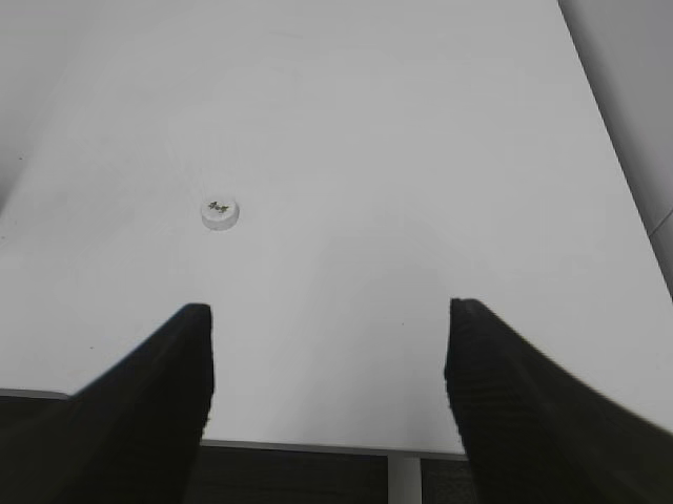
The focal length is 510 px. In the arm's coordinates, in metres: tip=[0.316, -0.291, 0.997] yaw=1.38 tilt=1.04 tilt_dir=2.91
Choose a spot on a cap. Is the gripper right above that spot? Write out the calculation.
Cap: at (219, 212)
Spot straight below the gripper: (298, 499)
Offset right in the image ≈ -0.071 m
Offset up in the image ≈ 0.209 m
Image right, in the arm's axes = (cos(yaw), sin(yaw)) = (cos(1.38), sin(1.38)) = (0.190, 0.982)
Image up, in the arm's axes = (-sin(yaw), cos(yaw)) = (-0.982, 0.190)
Move = offset right · image right + offset up · image up = -0.071 · (0.190, 0.982) + 0.209 · (-0.982, 0.190) = (-0.219, -0.030) m
Target = tip + move = (0.316, -0.291) + (-0.219, -0.030) = (0.097, -0.321) m
Distance to move = √((-0.219)² + (-0.030)²) = 0.221 m
Lined up (within 0.02 m)? 0.221 ≥ 0.02, so no
